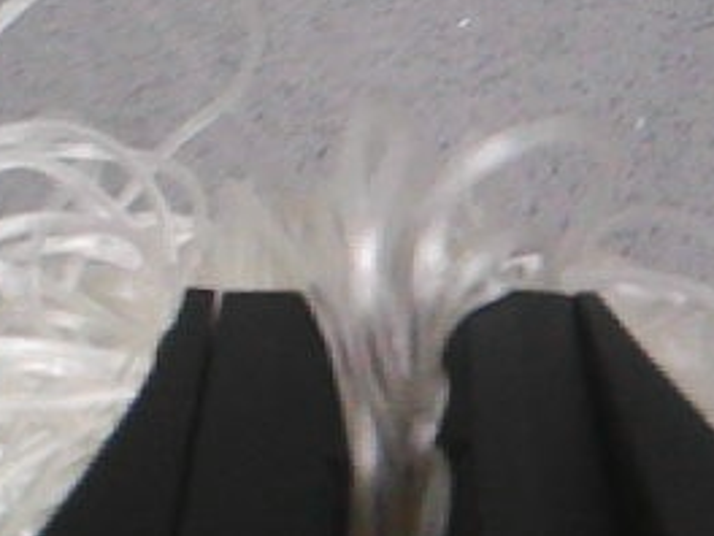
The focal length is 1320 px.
Farther one, the spot at pixel (674, 442) or the spot at pixel (169, 131)?
=> The spot at pixel (169, 131)
How far off is the spot at pixel (225, 358) from whoever took this picture?
=> 4.1 inches
So how far is the spot at pixel (642, 25) from the spot at pixel (225, 358)?
=> 16.0 inches
How far does the spot at pixel (320, 69) lie from the point of view of this shot?
=> 18.4 inches
